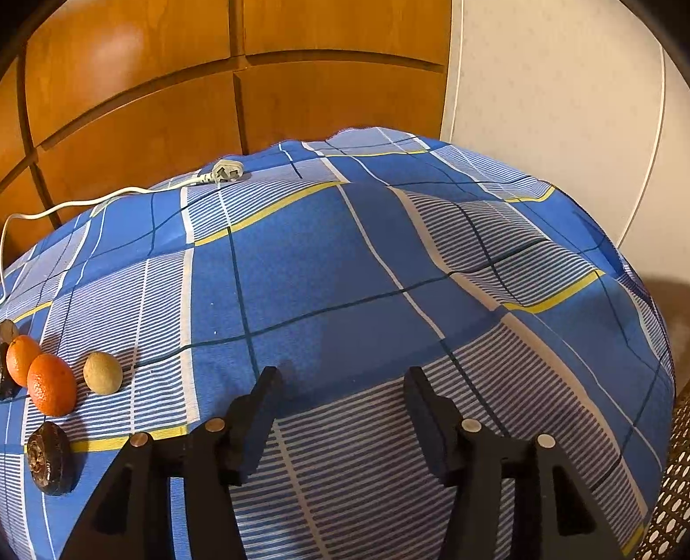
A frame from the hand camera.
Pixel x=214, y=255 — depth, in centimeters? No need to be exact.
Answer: 19 centimeters
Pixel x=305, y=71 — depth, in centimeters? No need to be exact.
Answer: 33 centimeters
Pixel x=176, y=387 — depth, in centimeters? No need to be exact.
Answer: 11 centimeters
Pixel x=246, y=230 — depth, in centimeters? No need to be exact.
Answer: 21 centimeters
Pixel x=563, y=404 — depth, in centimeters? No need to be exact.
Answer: 9 centimeters
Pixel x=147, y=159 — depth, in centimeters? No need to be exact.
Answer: 31 centimeters
